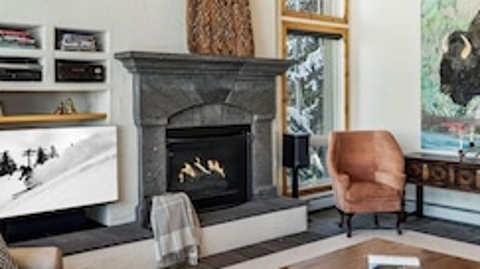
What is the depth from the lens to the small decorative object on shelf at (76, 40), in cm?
484.0
